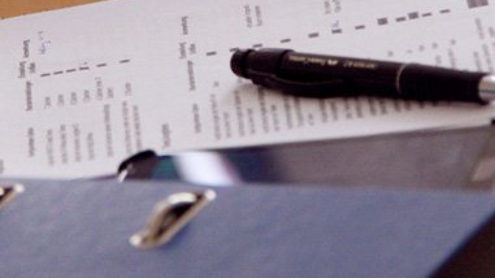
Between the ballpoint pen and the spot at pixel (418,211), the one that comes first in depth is the spot at pixel (418,211).
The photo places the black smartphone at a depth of 79.8cm.
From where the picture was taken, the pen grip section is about 83.7cm away.
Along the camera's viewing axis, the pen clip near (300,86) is 87.2cm out.
